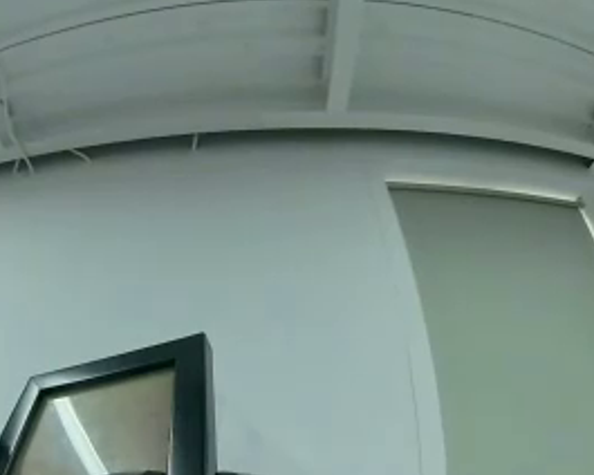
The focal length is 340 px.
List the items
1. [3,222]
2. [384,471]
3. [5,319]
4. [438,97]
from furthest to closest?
[438,97]
[3,222]
[5,319]
[384,471]

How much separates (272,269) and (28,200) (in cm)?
145.9

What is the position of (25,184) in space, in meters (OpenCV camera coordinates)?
(-1.577, -0.398, 1.632)

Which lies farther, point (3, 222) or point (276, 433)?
point (3, 222)

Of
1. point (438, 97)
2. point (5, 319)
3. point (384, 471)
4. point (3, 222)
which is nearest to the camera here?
point (384, 471)

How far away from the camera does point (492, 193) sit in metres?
1.992

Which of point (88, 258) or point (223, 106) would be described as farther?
point (223, 106)

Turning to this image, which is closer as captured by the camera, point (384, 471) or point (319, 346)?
point (384, 471)

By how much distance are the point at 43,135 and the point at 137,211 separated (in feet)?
2.790

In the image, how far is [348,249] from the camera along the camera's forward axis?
58.60 inches

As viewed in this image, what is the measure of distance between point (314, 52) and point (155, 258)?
1276mm

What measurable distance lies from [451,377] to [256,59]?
5.506 ft

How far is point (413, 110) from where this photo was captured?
1835 millimetres

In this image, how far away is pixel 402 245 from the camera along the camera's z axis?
1539 millimetres

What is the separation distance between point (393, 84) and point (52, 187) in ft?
6.422

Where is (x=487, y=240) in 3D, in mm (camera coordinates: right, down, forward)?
(974, -10, 1749)

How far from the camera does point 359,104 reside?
5.964 ft

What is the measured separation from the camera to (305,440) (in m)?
0.996

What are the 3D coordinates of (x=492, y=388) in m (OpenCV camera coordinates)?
(0.814, 0.557, 1.267)

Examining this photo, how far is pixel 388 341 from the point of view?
1.251 metres

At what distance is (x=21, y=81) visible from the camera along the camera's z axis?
1448mm

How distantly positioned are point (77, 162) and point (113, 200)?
48.9cm

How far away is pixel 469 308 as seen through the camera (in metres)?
1.479
